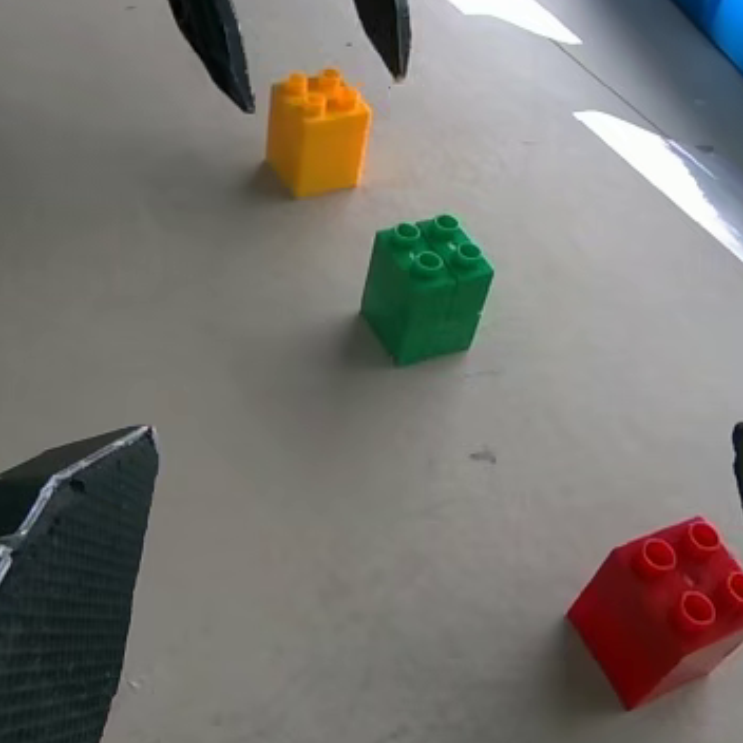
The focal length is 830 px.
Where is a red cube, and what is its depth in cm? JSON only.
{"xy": [670, 604], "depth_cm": 19.8}
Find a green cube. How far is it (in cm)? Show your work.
Pixel: (429, 273)
Endpoints: (410, 223), (442, 352)
Span in pixels = sqrt((442 - 410)^2 + (352 - 223)^2) = 133 px
True span ≈ 4.5 cm
Distance from the camera = focal length * true span / span in pixels = 830 * 4.5 / 133 = 28.1 cm
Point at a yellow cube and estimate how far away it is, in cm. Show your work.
Pixel: (317, 112)
Endpoints: (318, 74), (318, 193)
Span in pixels = 193 - 74 = 119 px
True span ≈ 4.6 cm
Distance from the camera = focal length * true span / span in pixels = 830 * 4.6 / 119 = 32.1 cm
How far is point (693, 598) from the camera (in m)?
0.197
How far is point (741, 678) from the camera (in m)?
0.221
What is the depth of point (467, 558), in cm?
23.5
